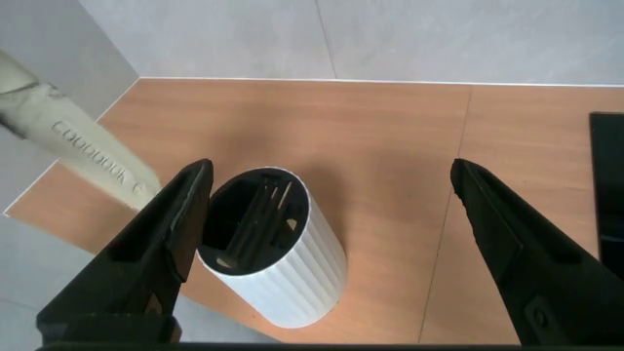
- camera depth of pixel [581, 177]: 48.3cm.
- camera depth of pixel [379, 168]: 61.0cm.
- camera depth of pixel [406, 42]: 66.8cm.
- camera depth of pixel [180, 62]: 103.5cm.
